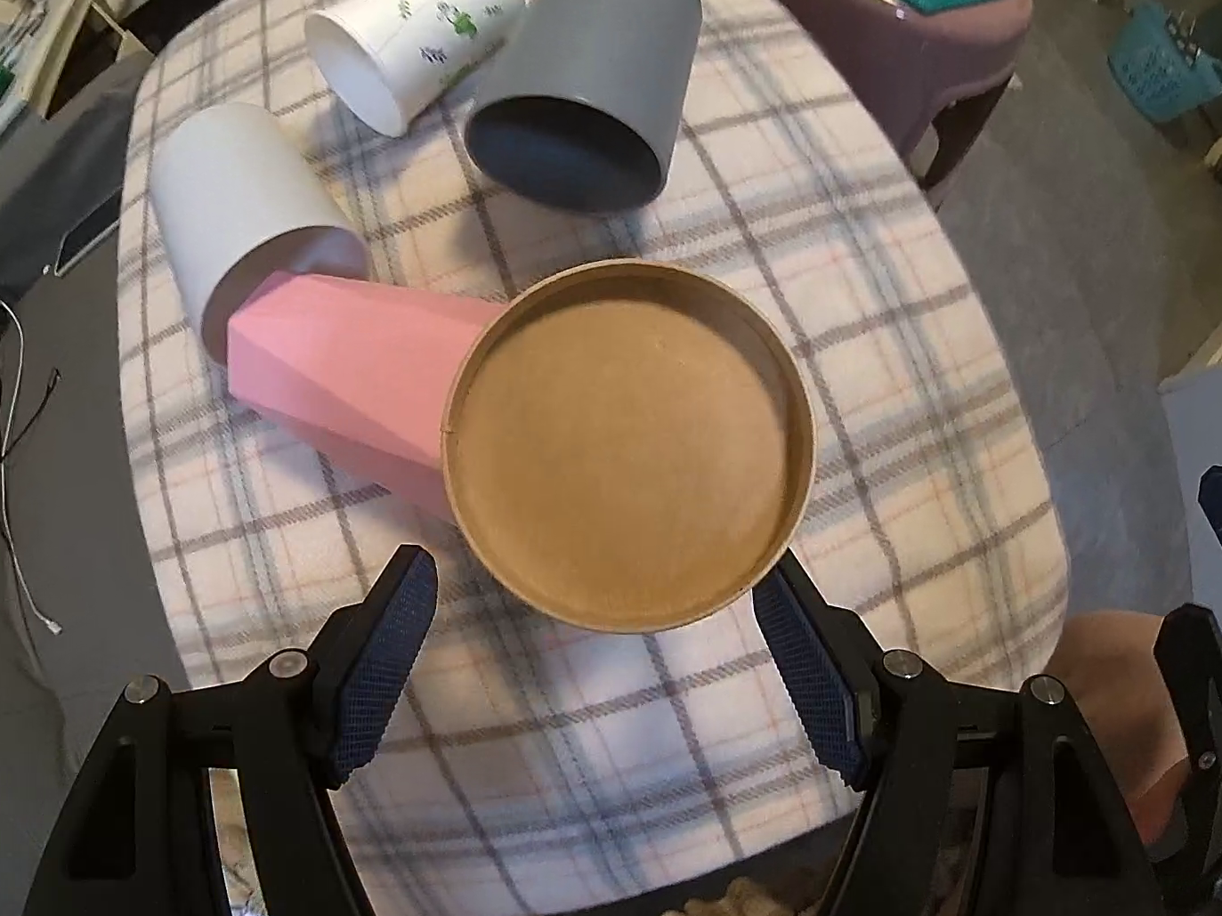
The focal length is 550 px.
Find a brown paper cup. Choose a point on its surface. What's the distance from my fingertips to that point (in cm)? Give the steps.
Where the fingertips would meet: pixel (591, 556), depth ≈ 13.1 cm
Brown paper cup: pixel (630, 441), depth ≈ 11.0 cm
Forward = object depth - fingertip depth = 11.0 - 13.1 = -2.1 cm
Right of the fingertips ≈ 0.8 cm
Down from the fingertips ≈ -2.9 cm
Distance = sqrt(forward^2 + right^2 + down^2) = sqrt((-2.1)^2 + 0.8^2 + (-2.9)^2) = 3.7 cm
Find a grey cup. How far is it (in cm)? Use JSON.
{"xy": [611, 47], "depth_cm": 14.5}
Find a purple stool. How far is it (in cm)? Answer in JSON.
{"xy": [922, 71], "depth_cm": 32.4}
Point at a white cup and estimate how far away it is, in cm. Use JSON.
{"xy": [402, 39], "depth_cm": 16.6}
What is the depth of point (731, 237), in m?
0.202
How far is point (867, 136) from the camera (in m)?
0.207
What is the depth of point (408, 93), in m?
0.183
